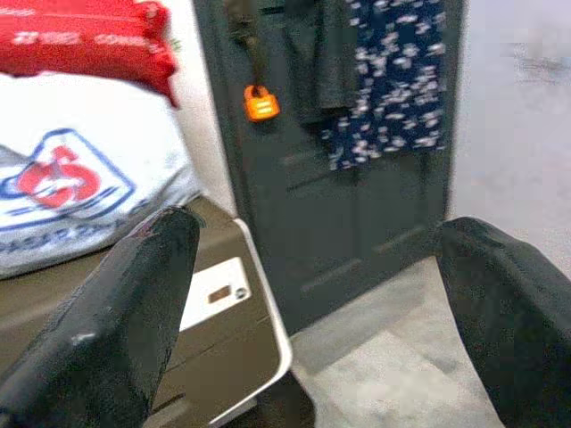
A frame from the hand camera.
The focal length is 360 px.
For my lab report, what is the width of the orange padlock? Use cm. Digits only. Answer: 7.6
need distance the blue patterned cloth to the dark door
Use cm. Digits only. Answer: 29.5
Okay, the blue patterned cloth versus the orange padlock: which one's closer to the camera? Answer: orange padlock
